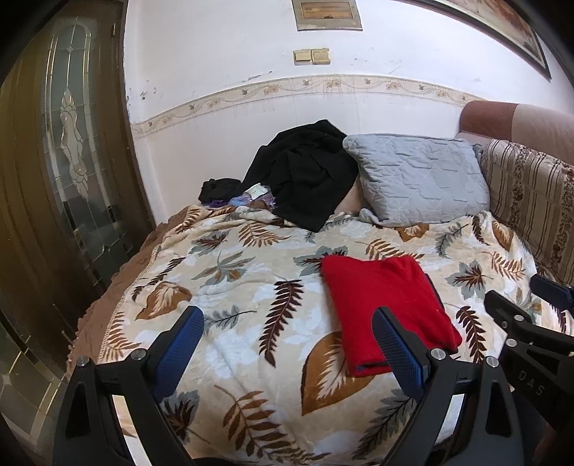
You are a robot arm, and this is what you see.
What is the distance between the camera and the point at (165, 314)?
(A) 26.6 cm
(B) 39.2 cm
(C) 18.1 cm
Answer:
B
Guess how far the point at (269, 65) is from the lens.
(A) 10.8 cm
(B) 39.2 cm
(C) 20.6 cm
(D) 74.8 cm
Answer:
D
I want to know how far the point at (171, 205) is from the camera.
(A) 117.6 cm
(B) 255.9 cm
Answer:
A
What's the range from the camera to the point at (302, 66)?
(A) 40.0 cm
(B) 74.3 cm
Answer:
B
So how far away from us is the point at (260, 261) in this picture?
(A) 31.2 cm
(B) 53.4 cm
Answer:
B
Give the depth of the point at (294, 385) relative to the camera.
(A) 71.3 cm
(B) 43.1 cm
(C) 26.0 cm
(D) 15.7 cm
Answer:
C
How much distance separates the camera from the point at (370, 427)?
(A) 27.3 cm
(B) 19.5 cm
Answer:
B
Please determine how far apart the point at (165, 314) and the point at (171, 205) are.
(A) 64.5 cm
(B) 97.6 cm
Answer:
B
